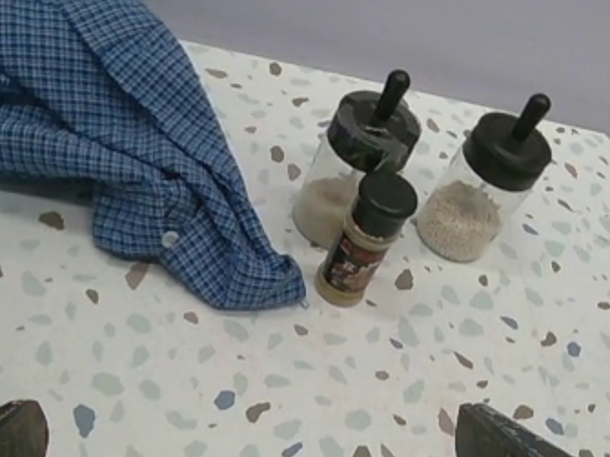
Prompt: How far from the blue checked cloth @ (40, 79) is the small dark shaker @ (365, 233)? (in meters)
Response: 0.248

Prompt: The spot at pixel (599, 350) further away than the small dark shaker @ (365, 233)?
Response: Yep

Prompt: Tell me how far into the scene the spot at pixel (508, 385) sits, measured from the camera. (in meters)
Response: 0.526

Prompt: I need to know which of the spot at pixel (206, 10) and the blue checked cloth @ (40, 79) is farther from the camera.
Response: spot at pixel (206, 10)

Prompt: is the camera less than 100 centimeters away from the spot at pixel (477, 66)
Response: Yep

